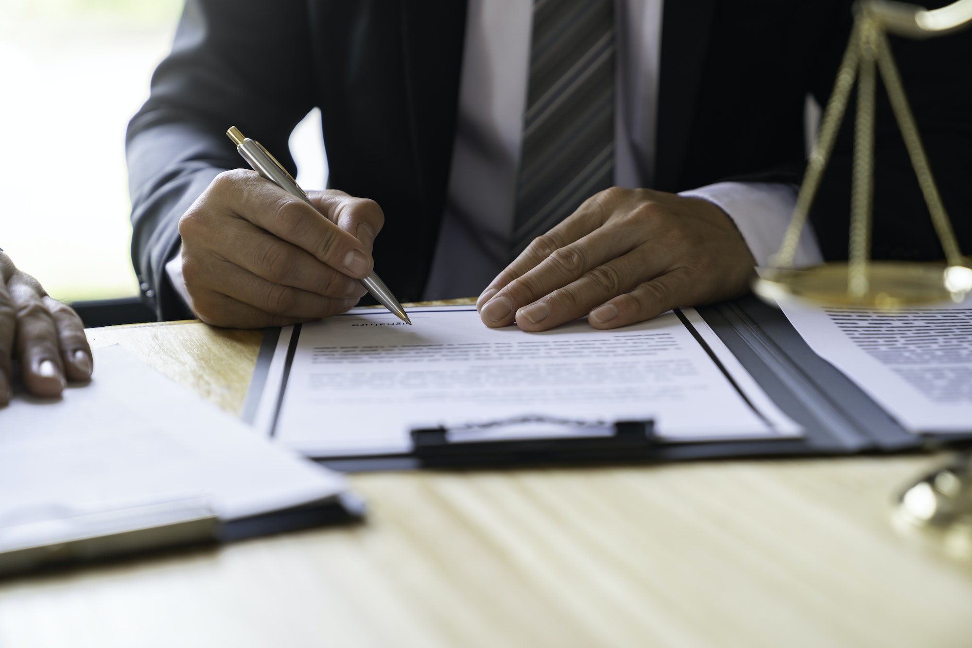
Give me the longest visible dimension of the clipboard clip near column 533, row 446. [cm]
approximately 8.7 centimetres
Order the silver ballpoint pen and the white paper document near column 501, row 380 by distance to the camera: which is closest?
the white paper document
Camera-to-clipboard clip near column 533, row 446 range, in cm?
approximately 40.2 centimetres
